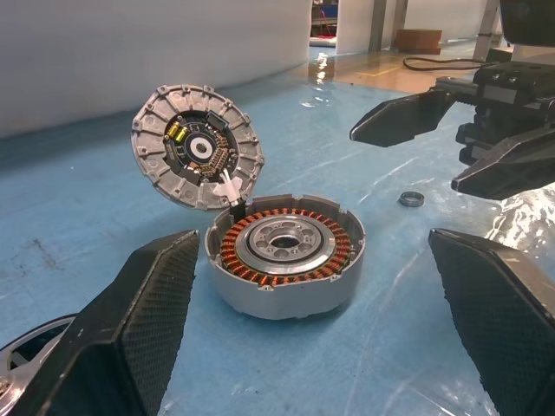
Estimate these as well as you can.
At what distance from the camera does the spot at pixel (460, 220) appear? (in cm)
27.4 cm.
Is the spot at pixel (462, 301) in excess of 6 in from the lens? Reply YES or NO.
NO.
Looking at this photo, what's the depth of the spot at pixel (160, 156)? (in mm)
209 mm.
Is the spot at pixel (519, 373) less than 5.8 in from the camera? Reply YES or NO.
YES.
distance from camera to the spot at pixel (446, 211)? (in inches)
11.2 in.
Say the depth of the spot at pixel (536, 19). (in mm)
180 mm.
